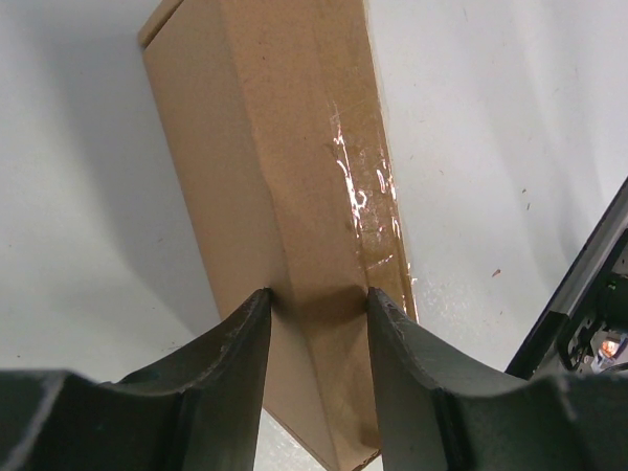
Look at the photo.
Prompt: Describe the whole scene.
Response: Two black gripper fingers reach in from the bottom of the view around a brown cardboard box with shiny clear tape along it. The box lies at an angle on a plain, pale surface with a few small specks on it. At the right edge, a dark object with a metallic-looking rim is partly in view, with some small colourful items beside it.

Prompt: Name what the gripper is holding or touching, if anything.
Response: A brown cardboard box

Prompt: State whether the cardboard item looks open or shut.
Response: Shut along the taped side in view

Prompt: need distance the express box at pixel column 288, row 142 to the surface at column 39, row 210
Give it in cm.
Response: 11.3 centimeters

